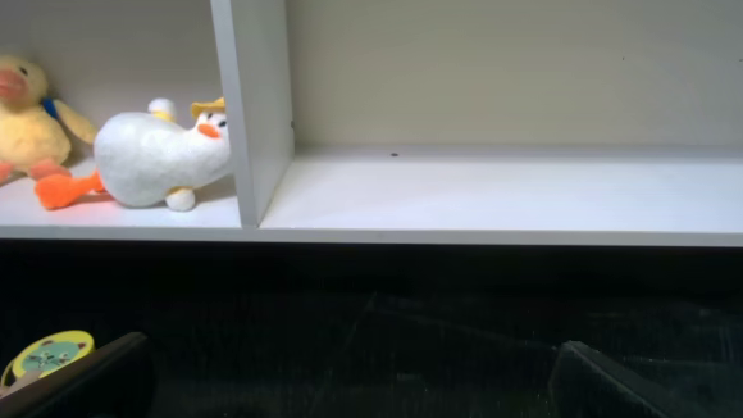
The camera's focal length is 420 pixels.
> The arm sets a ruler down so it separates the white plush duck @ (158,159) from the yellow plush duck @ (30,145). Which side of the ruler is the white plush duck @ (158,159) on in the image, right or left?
right
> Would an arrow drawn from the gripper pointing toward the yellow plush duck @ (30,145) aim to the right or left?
left
